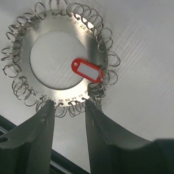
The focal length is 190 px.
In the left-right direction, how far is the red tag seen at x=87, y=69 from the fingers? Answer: 2.4 cm to the right to line up with the red tag seen at x=87, y=69.
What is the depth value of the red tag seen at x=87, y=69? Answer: Somewhere near 26.0 cm.
